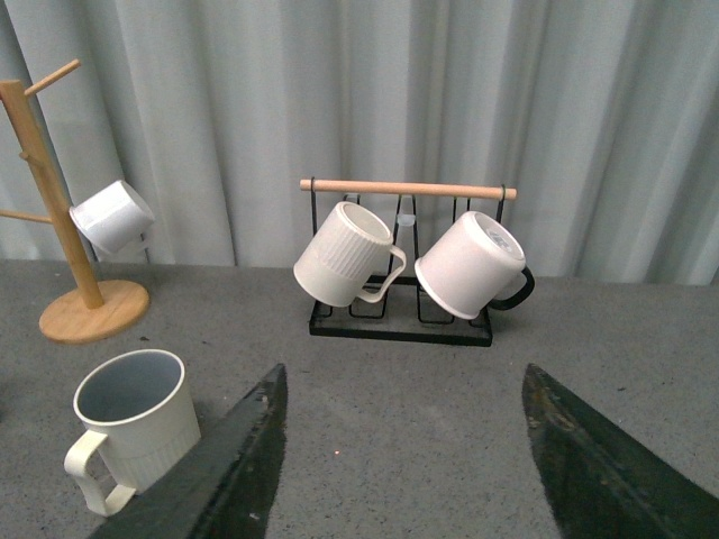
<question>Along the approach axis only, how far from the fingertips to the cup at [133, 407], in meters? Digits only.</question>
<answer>0.203</answer>
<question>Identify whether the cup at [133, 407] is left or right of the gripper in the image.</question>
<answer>left</answer>
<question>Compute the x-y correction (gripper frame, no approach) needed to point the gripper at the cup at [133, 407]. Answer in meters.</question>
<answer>0.208 left, then 0.226 down</answer>
